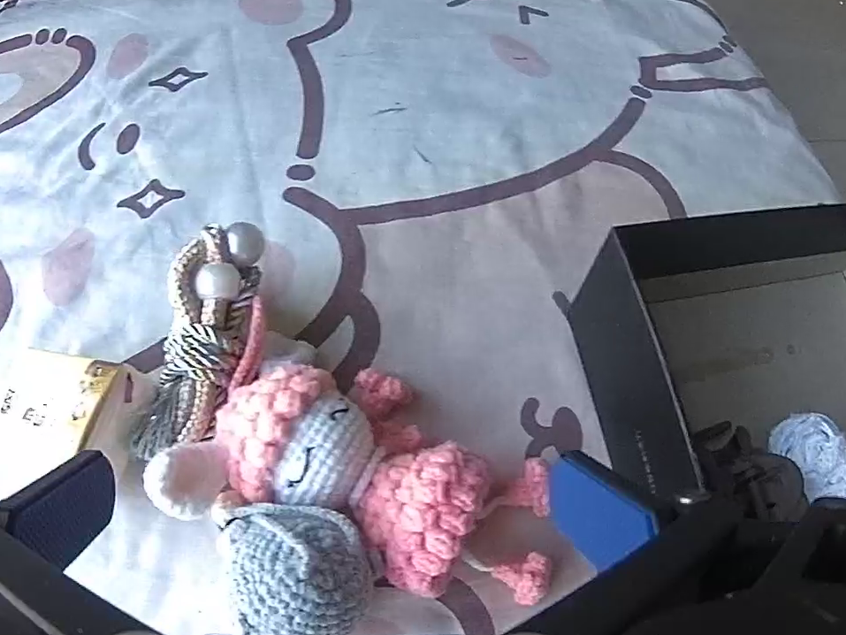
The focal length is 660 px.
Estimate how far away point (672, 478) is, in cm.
20.7
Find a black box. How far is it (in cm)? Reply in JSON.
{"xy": [743, 318], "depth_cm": 29.0}
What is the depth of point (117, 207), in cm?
34.0
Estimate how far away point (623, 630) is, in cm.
6.4
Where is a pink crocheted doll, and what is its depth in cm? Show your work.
Pixel: (301, 441)
Endpoints: (234, 389), (474, 527)
Span in pixels = sqrt((474 - 234)^2 + (527 - 389)^2) = 277 px
Physical span: about 9.9 cm
Depth = focal length * physical span / span in pixels = 660 * 9.9 / 277 = 23.6 cm
